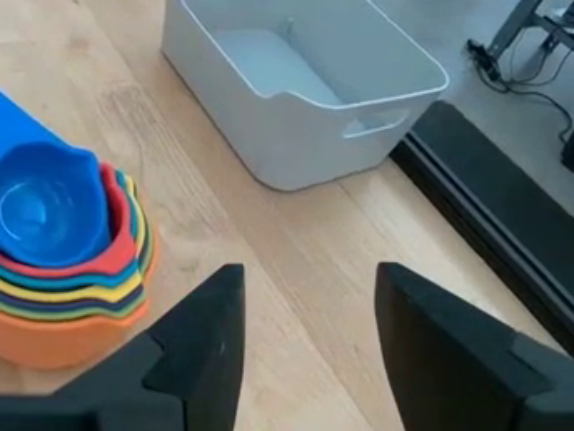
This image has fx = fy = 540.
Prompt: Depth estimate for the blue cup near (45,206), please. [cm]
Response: It's roughly 21.1cm from the lens.

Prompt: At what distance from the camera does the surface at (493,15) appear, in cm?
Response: The depth is 298.6cm.

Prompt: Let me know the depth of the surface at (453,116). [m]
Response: It's 2.145m away.

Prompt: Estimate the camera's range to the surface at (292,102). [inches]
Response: Its depth is about 12.1in.

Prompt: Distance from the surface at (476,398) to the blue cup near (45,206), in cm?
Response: I get 18.7cm.

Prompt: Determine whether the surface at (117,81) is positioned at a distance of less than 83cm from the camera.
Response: yes

